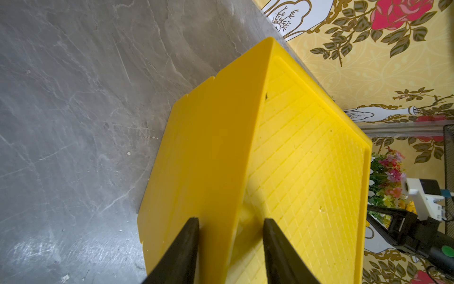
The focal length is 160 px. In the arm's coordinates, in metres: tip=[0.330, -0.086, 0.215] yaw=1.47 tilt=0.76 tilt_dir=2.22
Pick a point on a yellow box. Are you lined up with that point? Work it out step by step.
Yellow box: at (264, 152)
Going straight down, the gripper lands at: (228, 227)
Gap right in the picture ≈ 0.021 m
Gap up in the picture ≈ 0.042 m
Picture right, in the arm's axes = (cos(yaw), sin(yaw)) = (cos(1.47), sin(1.47)) = (0.101, 0.995)
Picture up, in the arm's axes = (-sin(yaw), cos(yaw)) = (-0.995, 0.101)
Move = gap right · picture right + gap up · picture up = 0.021 · (0.101, 0.995) + 0.042 · (-0.995, 0.101) = (-0.040, 0.025) m
Target = tip + move = (0.330, -0.086) + (-0.040, 0.025) = (0.290, -0.061) m
Length of the move = √((-0.040)² + 0.025²) = 0.047 m
Lined up (within 0.02 m)? 0.047 ≥ 0.02, so no
